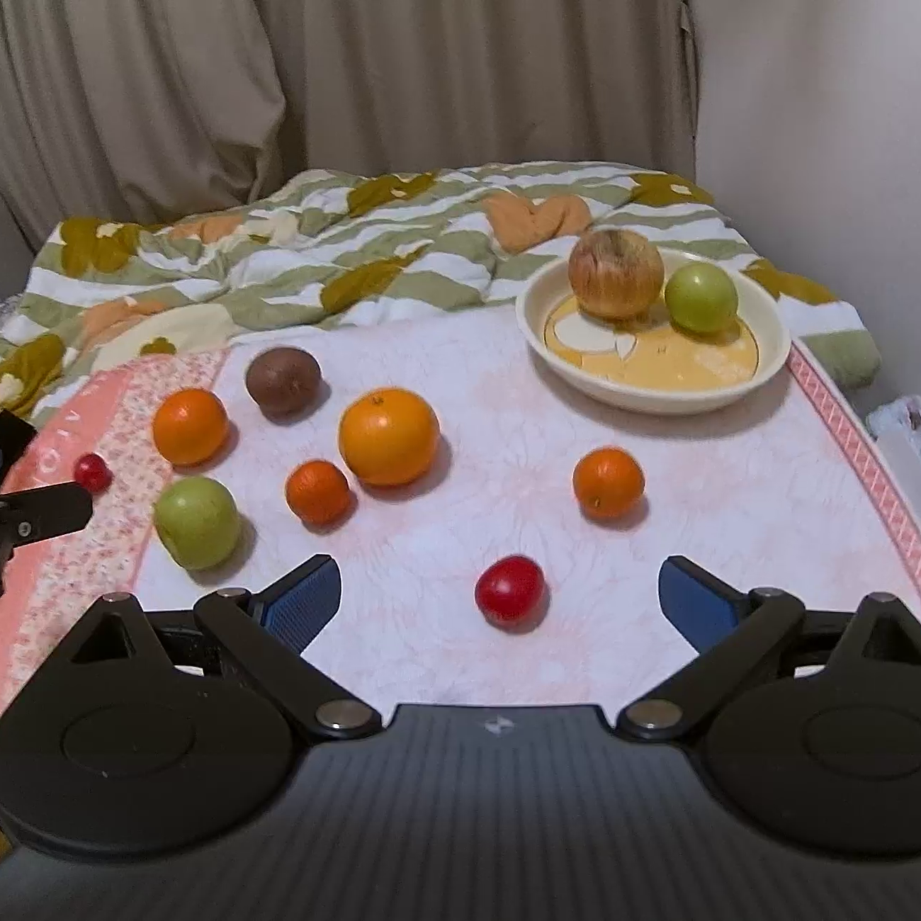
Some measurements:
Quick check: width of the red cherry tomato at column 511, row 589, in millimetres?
Around 33 millimetres across.
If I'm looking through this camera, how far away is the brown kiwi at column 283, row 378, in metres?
It's about 0.338 metres away.
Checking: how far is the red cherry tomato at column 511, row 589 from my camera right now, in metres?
The red cherry tomato at column 511, row 589 sits about 0.230 metres away.
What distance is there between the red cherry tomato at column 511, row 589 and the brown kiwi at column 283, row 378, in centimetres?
My estimate is 21.5 centimetres.
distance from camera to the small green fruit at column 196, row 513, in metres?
It's 0.248 metres away.
